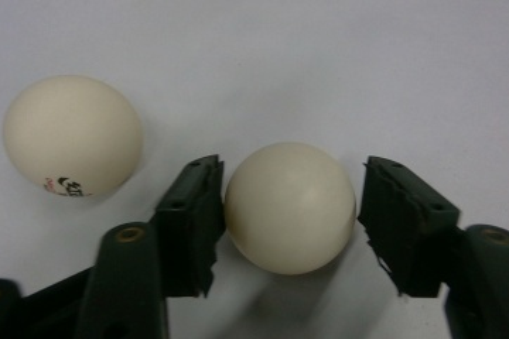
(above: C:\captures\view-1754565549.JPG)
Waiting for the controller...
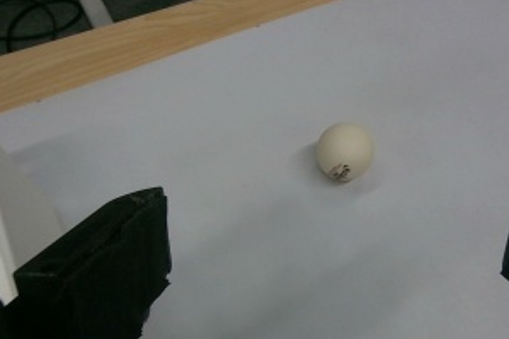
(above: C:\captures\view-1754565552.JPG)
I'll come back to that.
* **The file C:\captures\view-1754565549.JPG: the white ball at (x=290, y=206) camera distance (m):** 0.076
